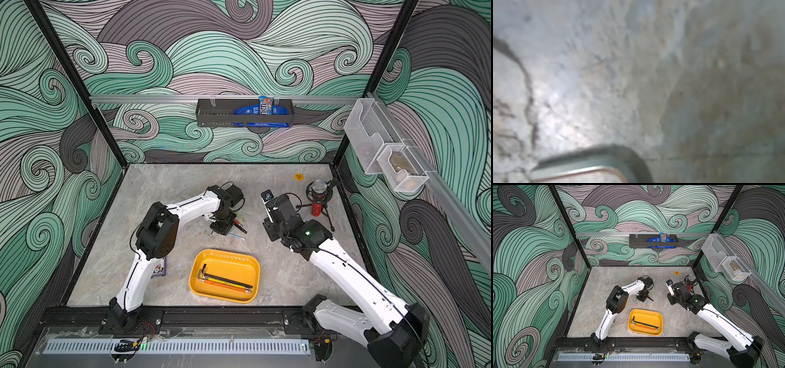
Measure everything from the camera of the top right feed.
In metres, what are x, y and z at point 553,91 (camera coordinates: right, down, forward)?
(-0.022, 0.001, 0.070)

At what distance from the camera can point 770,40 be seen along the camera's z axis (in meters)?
0.059

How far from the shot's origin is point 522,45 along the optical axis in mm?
68

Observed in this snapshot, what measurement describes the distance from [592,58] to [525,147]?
33 mm

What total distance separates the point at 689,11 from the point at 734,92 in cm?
2.2

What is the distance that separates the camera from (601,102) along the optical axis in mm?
69

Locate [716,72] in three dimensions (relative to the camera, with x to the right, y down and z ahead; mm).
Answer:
(20, -4, 63)

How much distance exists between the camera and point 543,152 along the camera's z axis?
7.6cm

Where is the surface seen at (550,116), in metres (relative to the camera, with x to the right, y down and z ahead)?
(-0.024, 0.007, 0.072)

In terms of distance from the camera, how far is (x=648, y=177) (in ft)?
0.242

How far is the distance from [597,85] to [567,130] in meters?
0.016

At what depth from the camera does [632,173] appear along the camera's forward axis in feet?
0.242

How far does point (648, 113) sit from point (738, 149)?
0.028 metres

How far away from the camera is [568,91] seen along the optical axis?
69 mm

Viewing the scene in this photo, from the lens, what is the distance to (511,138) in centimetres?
7.6

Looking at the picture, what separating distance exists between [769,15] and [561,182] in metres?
0.072

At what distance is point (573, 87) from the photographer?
6.9cm
